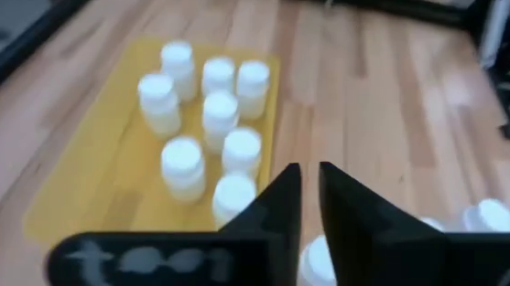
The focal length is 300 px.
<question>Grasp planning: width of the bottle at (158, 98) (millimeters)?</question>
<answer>39 millimeters</answer>
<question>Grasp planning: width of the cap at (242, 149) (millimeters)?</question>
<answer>35 millimeters</answer>
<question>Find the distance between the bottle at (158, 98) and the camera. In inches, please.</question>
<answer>12.1 inches</answer>
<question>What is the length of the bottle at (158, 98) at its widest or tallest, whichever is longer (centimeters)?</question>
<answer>7.7 centimeters</answer>
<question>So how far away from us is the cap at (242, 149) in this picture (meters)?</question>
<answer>0.283 meters</answer>
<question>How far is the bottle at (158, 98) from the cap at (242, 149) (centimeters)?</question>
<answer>10.6 centimeters</answer>
